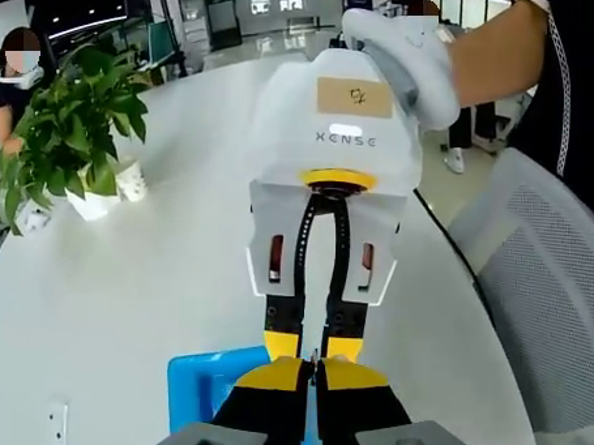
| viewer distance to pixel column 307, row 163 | 9cm |
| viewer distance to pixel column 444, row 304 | 28cm |
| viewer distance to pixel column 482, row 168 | 157cm |
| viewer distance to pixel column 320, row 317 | 30cm |
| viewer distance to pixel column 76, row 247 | 43cm |
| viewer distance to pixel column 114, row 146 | 41cm |
